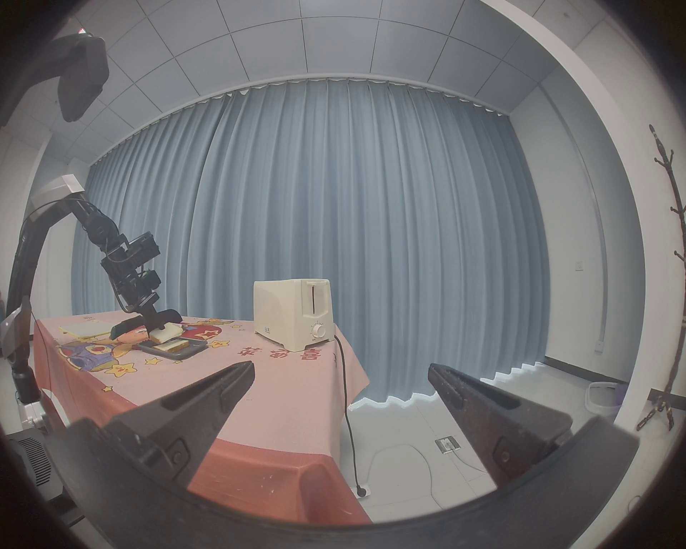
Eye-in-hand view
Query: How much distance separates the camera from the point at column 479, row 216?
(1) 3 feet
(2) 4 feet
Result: (2) 4 feet
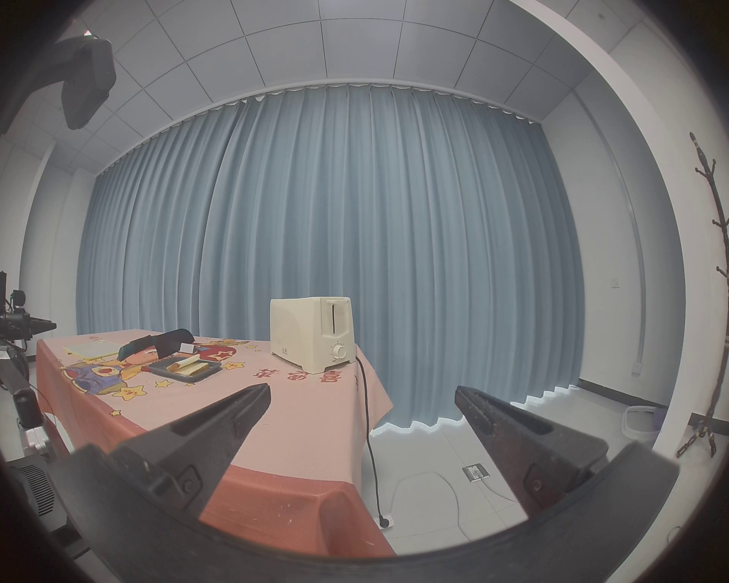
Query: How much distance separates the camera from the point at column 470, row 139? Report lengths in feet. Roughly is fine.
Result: 4 feet
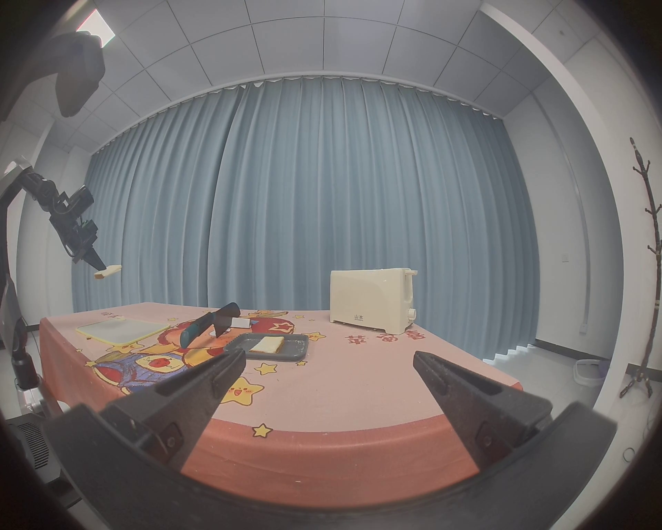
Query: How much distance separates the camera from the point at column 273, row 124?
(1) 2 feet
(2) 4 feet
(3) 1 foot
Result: (2) 4 feet
